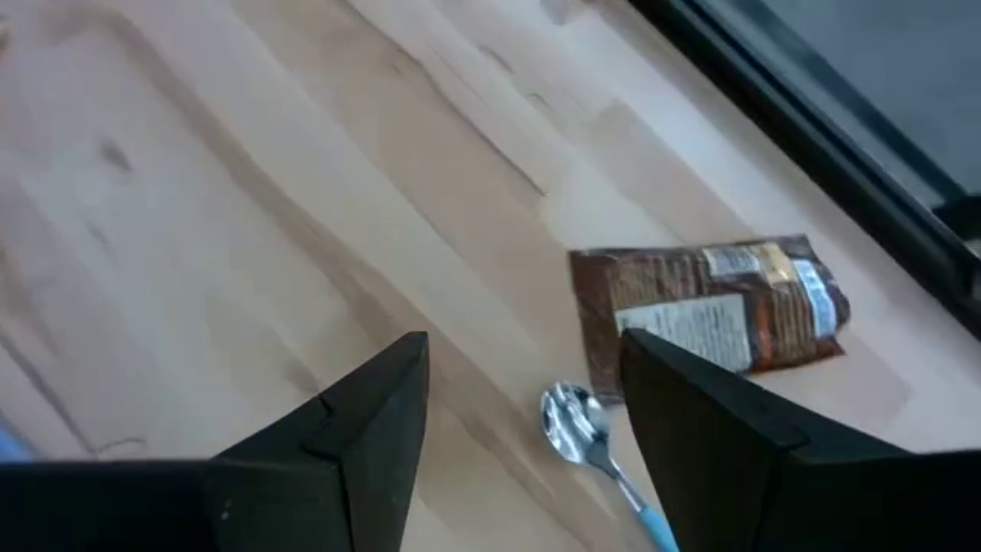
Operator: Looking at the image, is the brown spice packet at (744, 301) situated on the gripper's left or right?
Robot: The brown spice packet at (744, 301) is positioned to the gripper's right.
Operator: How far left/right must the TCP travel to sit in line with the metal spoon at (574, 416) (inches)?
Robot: The lateral shift required before the jaws line up with the metal spoon at (574, 416) is 1.2 inches to the right.
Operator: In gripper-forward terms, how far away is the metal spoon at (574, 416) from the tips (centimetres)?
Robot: The remaining forward travel before the fingers are even with the metal spoon at (574, 416) is 10.8 centimetres.
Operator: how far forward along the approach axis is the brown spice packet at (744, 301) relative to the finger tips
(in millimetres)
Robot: The axial distance from the jaws to the brown spice packet at (744, 301) is 132 millimetres.
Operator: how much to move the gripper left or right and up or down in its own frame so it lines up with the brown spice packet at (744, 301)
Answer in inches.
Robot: The sideways and vertical offset from the gripper's axis to the brown spice packet at (744, 301) is 4.6 inches to the right and 1.8 inches down.
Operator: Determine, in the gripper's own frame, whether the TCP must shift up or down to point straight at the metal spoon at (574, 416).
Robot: To aim directly at the metal spoon at (574, 416), the end effector must shift, in its own frame, down.
